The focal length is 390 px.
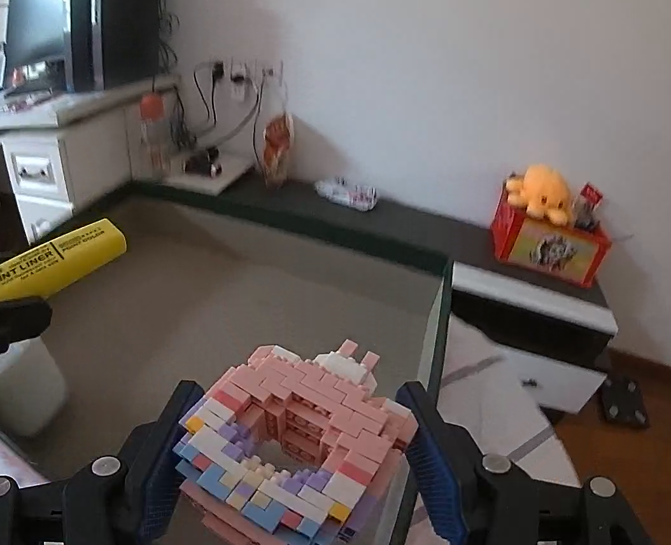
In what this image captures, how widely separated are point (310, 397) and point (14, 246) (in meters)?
1.98

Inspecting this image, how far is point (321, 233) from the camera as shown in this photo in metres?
0.29

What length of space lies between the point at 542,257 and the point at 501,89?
1.595 feet

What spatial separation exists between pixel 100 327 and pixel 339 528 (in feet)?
0.76

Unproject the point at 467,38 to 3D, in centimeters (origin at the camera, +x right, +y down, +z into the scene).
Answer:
(38.2, -65.3, 91.3)

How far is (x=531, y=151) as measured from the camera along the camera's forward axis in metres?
1.04

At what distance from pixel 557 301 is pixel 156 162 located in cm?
118.5

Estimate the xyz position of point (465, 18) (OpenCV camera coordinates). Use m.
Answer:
(0.377, -0.705, 0.881)

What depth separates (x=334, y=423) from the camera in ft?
0.29

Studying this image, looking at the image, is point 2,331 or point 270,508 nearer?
point 270,508

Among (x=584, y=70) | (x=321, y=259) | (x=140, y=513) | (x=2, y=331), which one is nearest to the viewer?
(x=140, y=513)

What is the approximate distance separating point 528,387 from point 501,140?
0.72m

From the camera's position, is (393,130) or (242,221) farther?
(393,130)

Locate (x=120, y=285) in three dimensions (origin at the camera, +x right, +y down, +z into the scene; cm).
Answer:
(-16.6, 0.9, 27.2)

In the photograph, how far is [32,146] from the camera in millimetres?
764

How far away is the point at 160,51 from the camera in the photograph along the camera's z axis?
3.437 feet

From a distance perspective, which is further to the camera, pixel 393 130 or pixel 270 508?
pixel 393 130

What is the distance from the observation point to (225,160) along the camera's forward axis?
3.998 ft

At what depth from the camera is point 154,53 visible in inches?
40.28

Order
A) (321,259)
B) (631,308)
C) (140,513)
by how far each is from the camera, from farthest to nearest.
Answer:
(631,308) → (321,259) → (140,513)

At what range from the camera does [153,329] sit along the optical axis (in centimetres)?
24.3

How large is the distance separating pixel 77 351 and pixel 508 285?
3.116 feet

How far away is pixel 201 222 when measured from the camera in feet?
1.01
